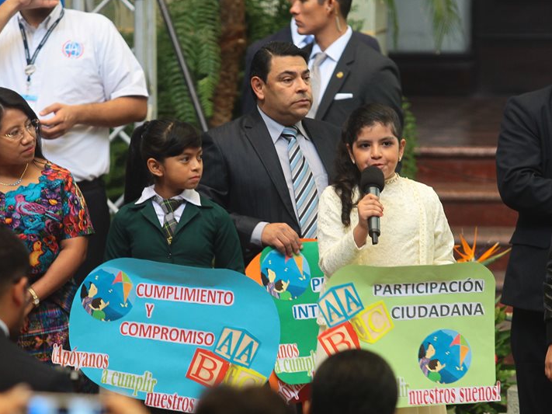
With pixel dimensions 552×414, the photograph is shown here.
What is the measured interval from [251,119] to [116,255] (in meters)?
1.27

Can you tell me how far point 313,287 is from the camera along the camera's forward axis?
35.3 ft

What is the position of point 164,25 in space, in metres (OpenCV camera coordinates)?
(-0.82, -1.33, 18.88)

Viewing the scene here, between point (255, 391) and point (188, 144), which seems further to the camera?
point (188, 144)

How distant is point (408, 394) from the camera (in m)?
9.95

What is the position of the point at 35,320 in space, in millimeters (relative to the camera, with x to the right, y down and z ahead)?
(-971, 457, 10356)

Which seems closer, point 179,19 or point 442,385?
point 442,385

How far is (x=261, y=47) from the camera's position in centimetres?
1227

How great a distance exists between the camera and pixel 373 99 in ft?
42.2

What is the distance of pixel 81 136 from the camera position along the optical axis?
12.3 metres

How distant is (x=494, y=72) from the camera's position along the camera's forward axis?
2576cm

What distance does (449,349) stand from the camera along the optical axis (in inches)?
395

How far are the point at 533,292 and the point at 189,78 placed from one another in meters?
5.44

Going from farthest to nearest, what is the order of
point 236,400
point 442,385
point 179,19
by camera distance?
1. point 179,19
2. point 442,385
3. point 236,400

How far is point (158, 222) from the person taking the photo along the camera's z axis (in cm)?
1046

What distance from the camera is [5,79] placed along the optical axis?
1235 cm

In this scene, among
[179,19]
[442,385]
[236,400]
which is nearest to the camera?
[236,400]

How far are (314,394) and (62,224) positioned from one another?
4.11 meters

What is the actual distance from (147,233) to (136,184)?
0.39 metres

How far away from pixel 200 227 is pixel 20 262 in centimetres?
359

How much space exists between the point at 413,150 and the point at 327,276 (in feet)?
27.9

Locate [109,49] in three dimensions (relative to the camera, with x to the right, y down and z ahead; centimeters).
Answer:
(-81, -77, 1249)

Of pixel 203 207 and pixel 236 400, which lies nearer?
pixel 236 400
